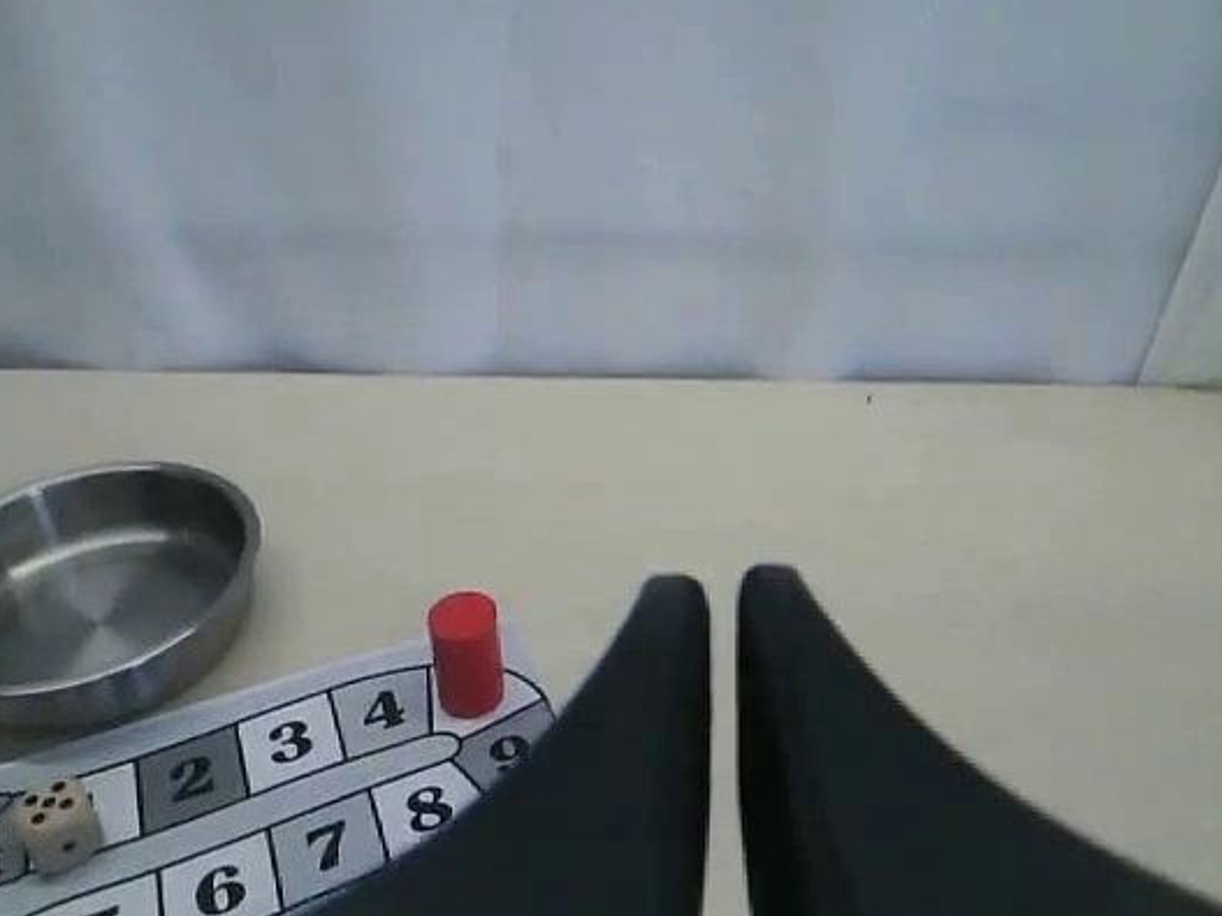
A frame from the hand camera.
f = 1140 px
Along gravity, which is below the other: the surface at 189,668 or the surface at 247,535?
The surface at 189,668.
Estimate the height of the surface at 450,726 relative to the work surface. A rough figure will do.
0.00 m.
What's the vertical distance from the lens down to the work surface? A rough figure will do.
0.46 m.
